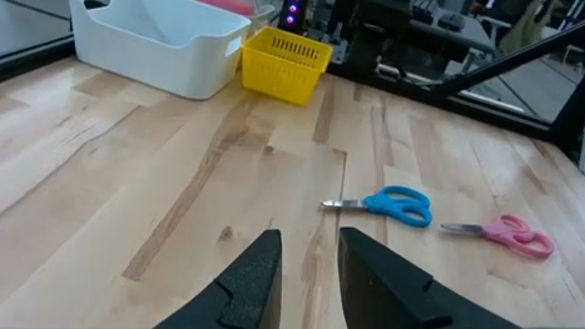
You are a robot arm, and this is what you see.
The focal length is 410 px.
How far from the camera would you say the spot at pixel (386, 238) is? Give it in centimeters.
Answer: 35.5 centimeters
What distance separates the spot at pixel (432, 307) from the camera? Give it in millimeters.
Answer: 65 millimeters
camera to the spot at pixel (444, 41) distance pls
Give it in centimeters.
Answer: 105.8 centimeters
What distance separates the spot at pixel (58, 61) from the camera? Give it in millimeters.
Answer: 470 millimeters
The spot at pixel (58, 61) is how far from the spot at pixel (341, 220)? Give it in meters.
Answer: 0.381 meters
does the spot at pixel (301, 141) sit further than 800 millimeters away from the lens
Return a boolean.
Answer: false
